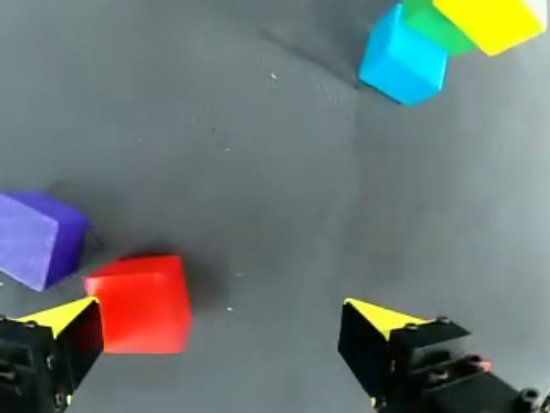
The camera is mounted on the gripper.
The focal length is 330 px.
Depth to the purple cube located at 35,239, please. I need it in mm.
About 96 mm

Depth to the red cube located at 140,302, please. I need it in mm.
About 105 mm

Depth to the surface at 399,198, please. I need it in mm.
About 155 mm

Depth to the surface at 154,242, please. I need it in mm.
About 134 mm

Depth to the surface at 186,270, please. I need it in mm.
About 137 mm

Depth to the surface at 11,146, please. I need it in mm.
About 117 mm

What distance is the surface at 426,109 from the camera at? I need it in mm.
About 156 mm

